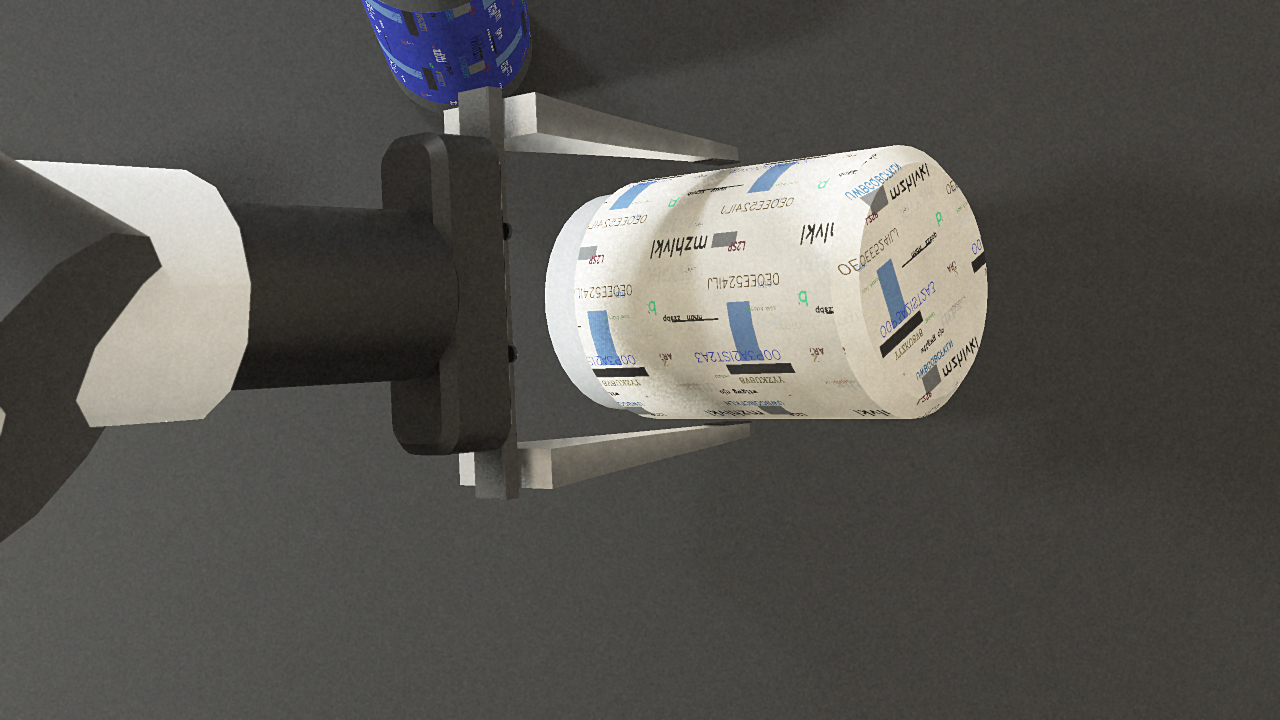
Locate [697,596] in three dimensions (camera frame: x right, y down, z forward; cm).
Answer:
(2.3, 9.6, 63.7)

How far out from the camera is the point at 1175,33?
0.68 meters

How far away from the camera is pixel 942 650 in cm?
63.4

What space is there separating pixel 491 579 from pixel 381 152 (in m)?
0.19

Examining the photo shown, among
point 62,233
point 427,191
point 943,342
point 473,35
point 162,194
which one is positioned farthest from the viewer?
point 473,35

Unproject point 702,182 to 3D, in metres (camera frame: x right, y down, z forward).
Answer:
(0.021, -0.059, 0.521)

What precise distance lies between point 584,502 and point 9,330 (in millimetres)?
375

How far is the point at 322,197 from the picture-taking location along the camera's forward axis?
664mm

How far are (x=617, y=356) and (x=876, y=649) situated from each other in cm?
19.0

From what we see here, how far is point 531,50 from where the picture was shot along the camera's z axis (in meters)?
0.67

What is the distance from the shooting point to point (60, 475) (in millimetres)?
343

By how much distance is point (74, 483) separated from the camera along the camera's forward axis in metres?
0.64

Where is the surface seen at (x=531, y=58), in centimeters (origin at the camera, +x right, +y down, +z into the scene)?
(-4.7, -13.0, 67.6)

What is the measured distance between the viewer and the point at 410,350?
15.71 inches

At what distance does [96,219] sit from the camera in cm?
30.8

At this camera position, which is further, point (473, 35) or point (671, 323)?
point (473, 35)

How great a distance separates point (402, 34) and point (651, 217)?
135mm

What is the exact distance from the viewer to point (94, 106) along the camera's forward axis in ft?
2.20

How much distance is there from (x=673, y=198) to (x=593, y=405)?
0.15 m

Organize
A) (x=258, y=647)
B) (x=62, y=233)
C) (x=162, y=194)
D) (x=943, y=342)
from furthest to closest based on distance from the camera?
(x=258, y=647)
(x=943, y=342)
(x=162, y=194)
(x=62, y=233)

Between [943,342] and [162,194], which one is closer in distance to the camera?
[162,194]

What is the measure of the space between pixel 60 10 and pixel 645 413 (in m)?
0.33

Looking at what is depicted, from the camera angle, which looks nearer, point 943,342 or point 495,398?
point 495,398
